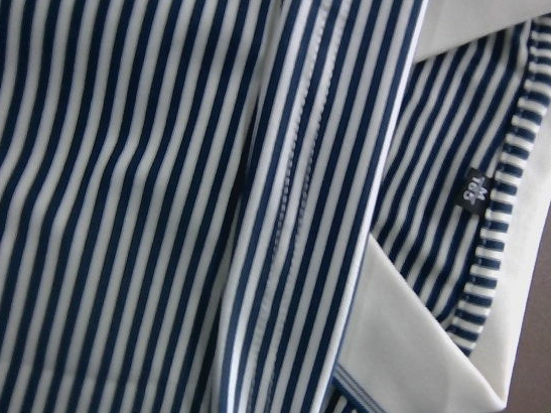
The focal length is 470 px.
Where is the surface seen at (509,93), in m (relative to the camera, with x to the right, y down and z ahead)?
(0.081, -0.039, 0.158)

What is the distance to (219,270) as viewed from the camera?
0.147 m

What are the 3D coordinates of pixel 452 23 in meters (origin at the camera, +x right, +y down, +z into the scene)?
(0.059, -0.061, 0.152)

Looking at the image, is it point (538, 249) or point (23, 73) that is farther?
point (538, 249)

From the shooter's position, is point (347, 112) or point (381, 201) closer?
point (347, 112)

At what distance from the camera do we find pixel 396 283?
0.156 m

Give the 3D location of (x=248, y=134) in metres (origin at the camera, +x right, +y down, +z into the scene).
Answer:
(-0.008, -0.022, 0.143)

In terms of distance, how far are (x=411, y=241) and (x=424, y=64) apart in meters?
0.061

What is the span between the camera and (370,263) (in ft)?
0.509

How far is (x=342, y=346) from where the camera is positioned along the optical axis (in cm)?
15.5

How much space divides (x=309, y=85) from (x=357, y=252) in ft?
0.172

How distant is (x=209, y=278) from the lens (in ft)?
0.481

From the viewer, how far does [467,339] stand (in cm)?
16.1

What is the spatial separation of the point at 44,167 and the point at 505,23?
15.3cm

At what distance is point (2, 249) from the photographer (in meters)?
0.135

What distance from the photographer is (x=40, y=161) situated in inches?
5.36

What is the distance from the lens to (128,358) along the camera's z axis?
0.476ft

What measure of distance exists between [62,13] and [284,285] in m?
0.100

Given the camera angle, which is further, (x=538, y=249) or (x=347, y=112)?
(x=538, y=249)

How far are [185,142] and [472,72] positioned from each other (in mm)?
101

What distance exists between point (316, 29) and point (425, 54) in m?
0.042
